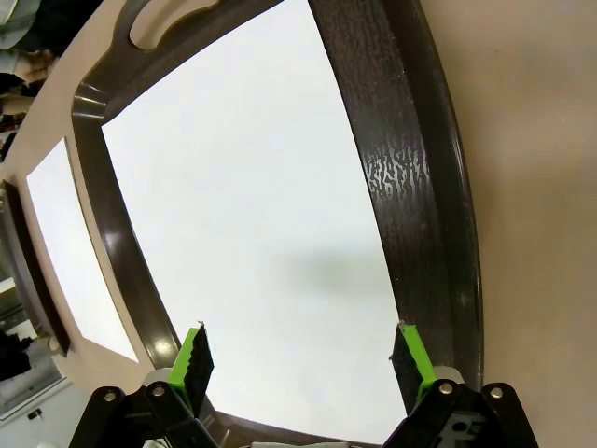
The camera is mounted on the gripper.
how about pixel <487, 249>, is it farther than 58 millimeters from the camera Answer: yes
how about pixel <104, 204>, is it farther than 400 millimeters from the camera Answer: no
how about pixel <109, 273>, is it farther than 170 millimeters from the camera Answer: yes
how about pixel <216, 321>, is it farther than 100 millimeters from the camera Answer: yes
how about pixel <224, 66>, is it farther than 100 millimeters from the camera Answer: yes
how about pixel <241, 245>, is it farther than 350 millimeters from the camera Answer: no
